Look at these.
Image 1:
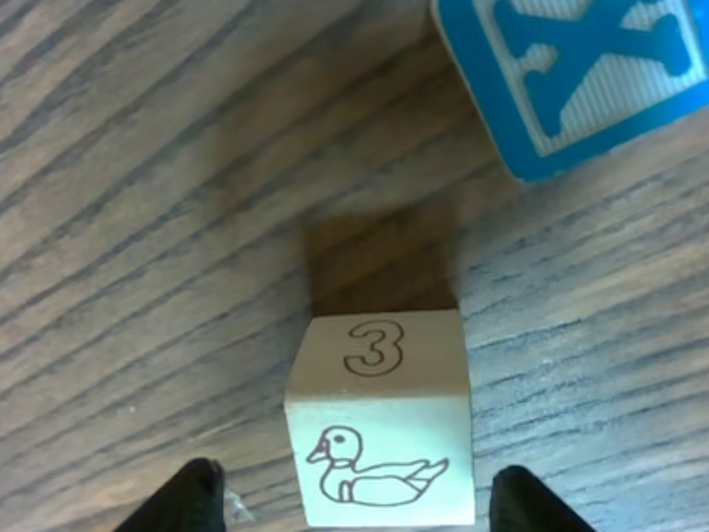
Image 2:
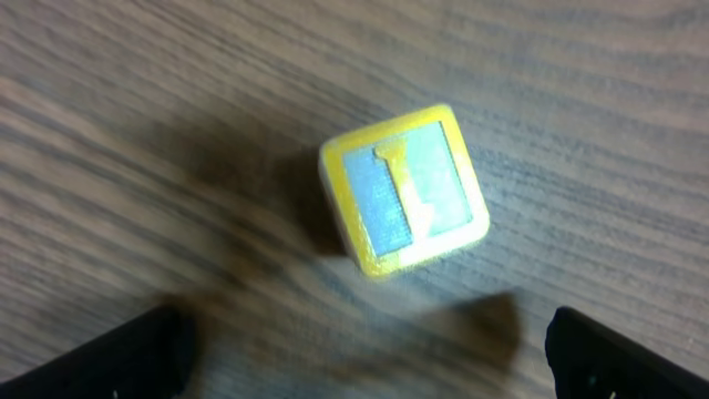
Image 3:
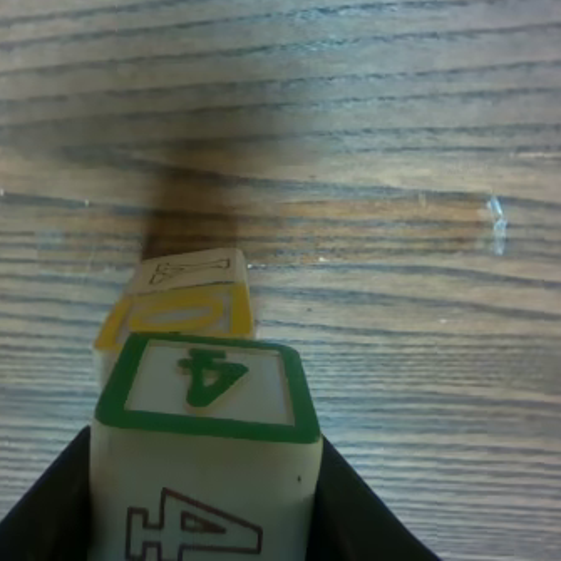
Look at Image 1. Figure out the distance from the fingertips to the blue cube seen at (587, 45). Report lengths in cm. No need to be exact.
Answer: About 7 cm.
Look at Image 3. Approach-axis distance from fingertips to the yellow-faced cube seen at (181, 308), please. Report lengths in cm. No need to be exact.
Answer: 3 cm in the pointing direction.
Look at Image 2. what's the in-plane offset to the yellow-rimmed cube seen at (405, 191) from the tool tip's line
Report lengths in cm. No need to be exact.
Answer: The move is 1 cm to the right and 4 cm up.
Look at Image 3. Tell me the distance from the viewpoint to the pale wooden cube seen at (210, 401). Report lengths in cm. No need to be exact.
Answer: Somewhere near 8 cm.
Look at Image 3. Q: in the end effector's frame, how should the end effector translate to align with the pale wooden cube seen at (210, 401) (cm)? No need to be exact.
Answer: Go 0 cm to the left and 2 cm up.
